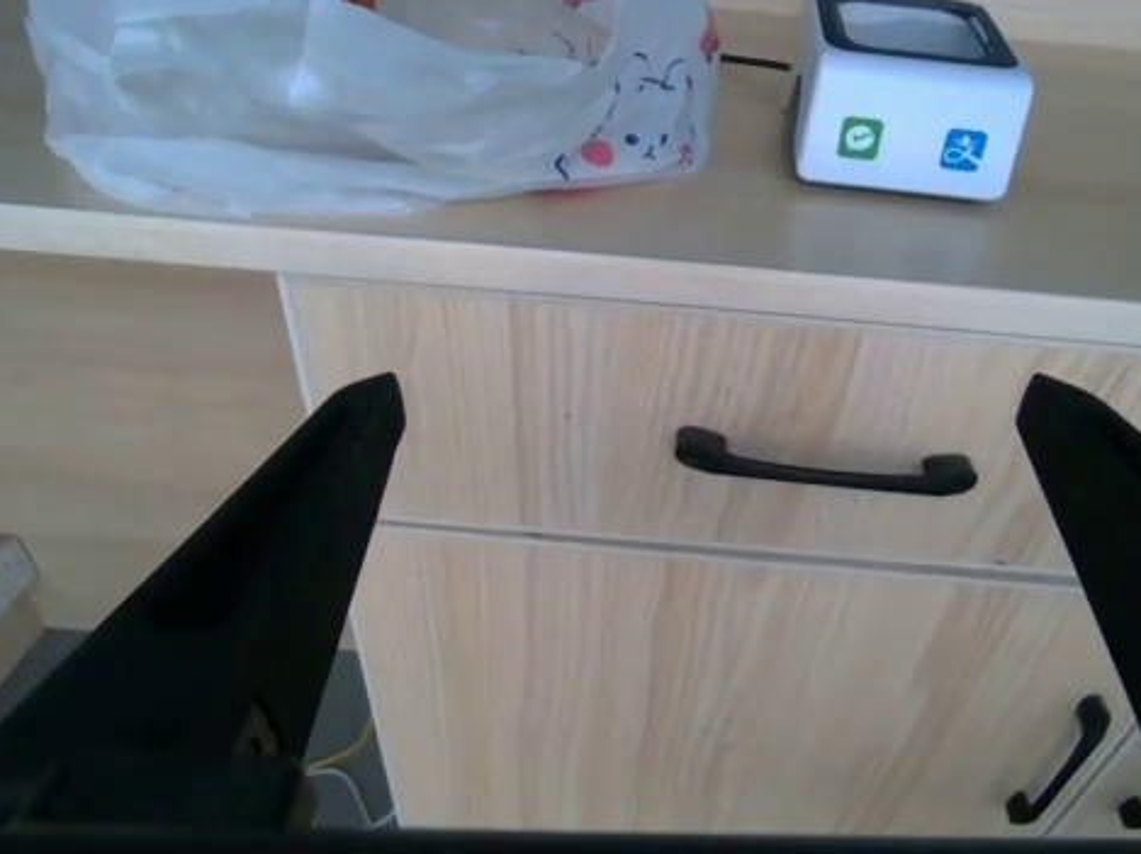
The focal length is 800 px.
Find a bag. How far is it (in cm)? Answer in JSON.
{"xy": [256, 98], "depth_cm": 26.1}
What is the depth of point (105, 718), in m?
0.07
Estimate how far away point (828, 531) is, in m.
0.39
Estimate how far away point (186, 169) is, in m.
0.28
